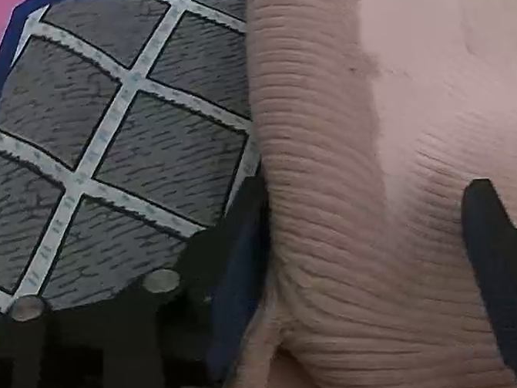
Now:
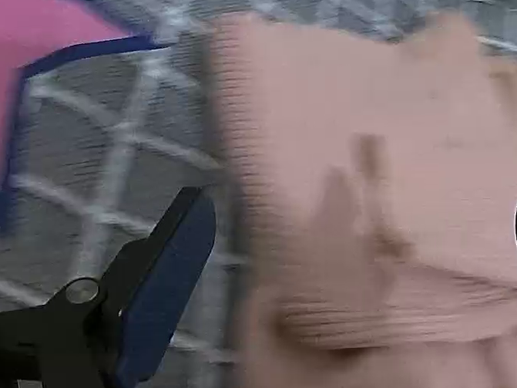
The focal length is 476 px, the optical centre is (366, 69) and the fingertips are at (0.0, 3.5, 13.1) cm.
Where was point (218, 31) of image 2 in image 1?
out of view
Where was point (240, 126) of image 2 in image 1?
[278, 70]
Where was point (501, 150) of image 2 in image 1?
out of view
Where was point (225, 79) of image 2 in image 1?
[264, 6]
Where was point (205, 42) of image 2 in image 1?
out of view
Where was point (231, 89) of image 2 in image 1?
[270, 20]
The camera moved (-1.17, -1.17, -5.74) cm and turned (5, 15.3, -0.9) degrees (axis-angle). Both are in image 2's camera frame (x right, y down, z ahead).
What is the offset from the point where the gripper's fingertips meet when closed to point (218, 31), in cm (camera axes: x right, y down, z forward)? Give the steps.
Match in image 1: out of view, so can't triangulate
Depth by eye ~ 19.3 cm
Right of the camera ~ -6.2 cm
Down from the camera ~ -1.6 cm
From the fingertips = (right, down, depth) - fingertips = (-6.2, -1.6, 19.3) - (0.0, 3.5, 13.1) = (-6.2, -5.1, 6.2) cm
Would the fingertips close on that exact spot? no
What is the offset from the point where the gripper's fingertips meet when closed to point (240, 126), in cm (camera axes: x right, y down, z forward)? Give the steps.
Match in image 1: (278, 70)
Lens distortion: small
Without the rotation = (278, 70) rotated by (-5, -15.3, 0.9) degrees = (135, 111)
Disparity in x = 135 - 240 = -105 px
Pixels from centre = 135 - 366 = -231 px
Depth = (focal length * move right - pixels from centre * move ahead) / disparity = (476 * (-1.17) - (-231) * (-5.74)) / (-105) = (-556.92 - 1325.94) / (-105) = -1882.86 / (-105) = 17.9 cm
Right of the camera = (x - centre x) * depth / focal length = (240 - 366) * 17.9 / 476 = -4.7 cm
Down from the camera = (y - centre y) * depth / focal length = (126 - 69) * 17.9 / 476 = 2.1 cm
From the fingertips = (right, down, depth) - fingertips = (-4.7, 2.1, 17.9) - (0.0, 3.5, 13.1) = (-4.7, -1.4, 4.8) cm
Would the fingertips close on that exact spot? no
